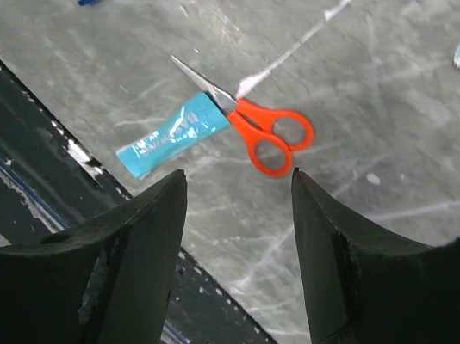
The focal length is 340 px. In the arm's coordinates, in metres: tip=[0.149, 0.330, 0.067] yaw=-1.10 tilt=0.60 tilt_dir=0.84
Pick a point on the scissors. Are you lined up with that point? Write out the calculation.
Scissors: at (254, 120)
Spot straight below the gripper: (262, 142)
Offset right in the image ≈ -0.005 m
Offset up in the image ≈ 0.013 m
Image right, in the arm's axes = (cos(yaw), sin(yaw)) = (cos(-1.10), sin(-1.10)) = (0.454, -0.891)
Image up, in the arm's axes = (-sin(yaw), cos(yaw)) = (0.891, 0.454)
Move = offset right × image right + offset up × image up = -0.005 × (0.454, -0.891) + 0.013 × (0.891, 0.454) = (0.009, 0.010) m
New position = tip + move = (0.149, 0.330) + (0.009, 0.010) = (0.158, 0.340) m
Length of the move = √(0.009² + 0.010²) = 0.013 m
Lined up (within 0.02 m)? 0.013 < 0.02, so yes
